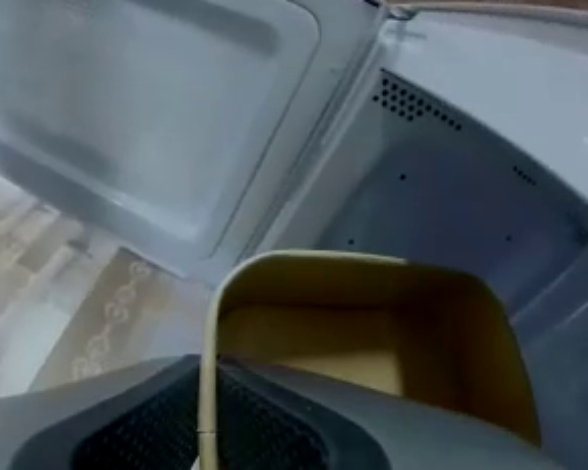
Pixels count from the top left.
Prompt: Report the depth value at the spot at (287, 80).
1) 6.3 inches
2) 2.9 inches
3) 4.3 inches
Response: 1

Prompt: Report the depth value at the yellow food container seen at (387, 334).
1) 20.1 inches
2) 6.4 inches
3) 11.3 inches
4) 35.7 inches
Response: 2

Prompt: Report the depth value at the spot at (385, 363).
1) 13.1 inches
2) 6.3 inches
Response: 2

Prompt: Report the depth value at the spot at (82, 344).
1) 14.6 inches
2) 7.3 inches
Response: 2

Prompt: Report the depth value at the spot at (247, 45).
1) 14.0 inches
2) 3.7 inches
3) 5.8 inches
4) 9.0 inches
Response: 3

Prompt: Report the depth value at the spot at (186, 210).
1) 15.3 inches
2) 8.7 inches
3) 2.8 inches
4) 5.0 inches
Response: 2

